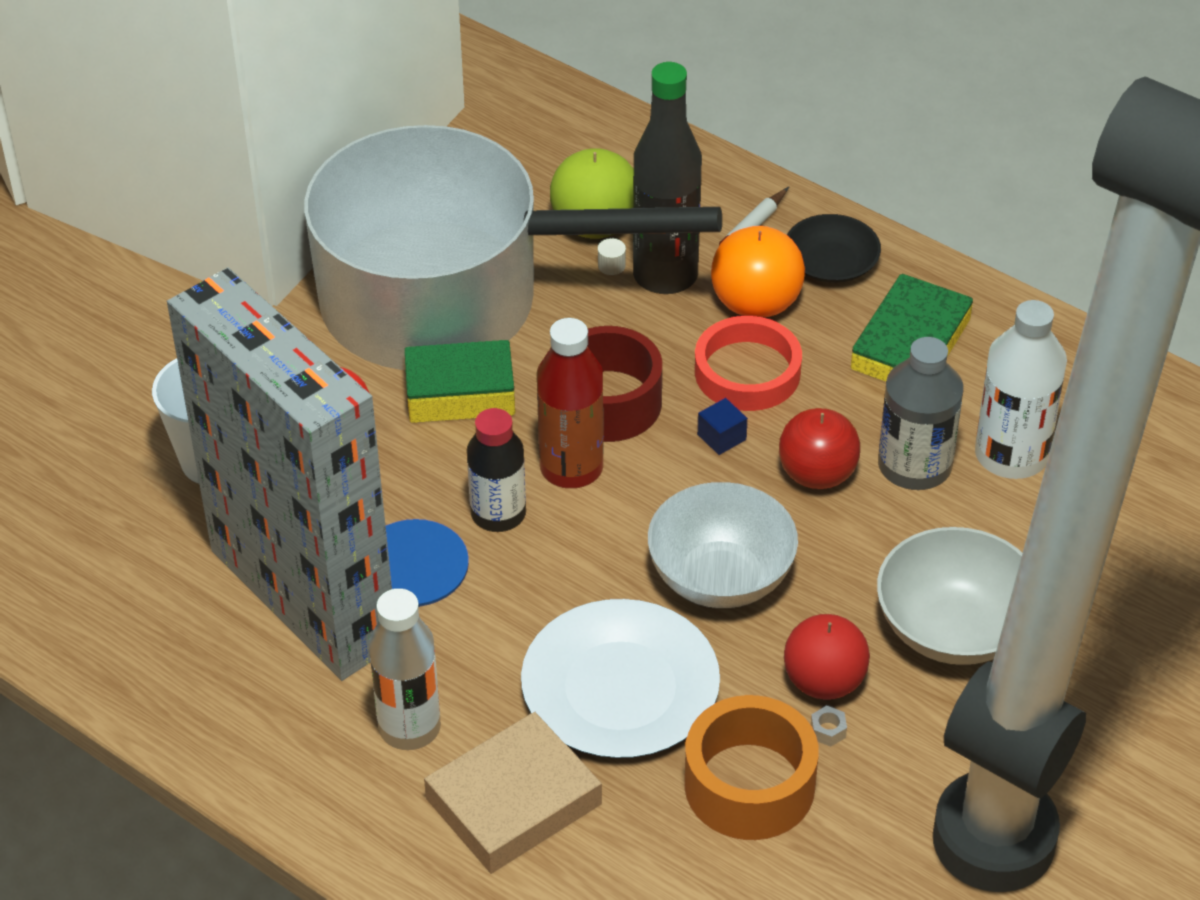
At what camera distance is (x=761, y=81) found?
364.8 centimetres

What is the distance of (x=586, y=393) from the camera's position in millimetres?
2084

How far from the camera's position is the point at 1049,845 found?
187.8cm

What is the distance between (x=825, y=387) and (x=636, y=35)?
1583mm

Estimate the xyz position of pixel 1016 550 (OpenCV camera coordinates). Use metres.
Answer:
(0.333, 0.080, 2.054)

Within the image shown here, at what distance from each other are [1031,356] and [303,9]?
67.4 centimetres

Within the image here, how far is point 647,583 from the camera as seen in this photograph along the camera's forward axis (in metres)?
2.092

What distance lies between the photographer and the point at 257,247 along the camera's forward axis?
89.00 inches

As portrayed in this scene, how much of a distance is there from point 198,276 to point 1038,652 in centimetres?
94.4

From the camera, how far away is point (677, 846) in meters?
1.919

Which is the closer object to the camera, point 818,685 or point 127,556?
point 818,685

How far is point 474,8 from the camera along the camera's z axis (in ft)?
12.353

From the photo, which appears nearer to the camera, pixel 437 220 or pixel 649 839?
pixel 649 839

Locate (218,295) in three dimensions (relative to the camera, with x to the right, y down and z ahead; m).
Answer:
(-0.284, -0.115, 1.909)

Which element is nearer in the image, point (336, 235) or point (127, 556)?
point (127, 556)

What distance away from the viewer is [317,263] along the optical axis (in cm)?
223.5

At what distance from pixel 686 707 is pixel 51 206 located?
0.818 metres

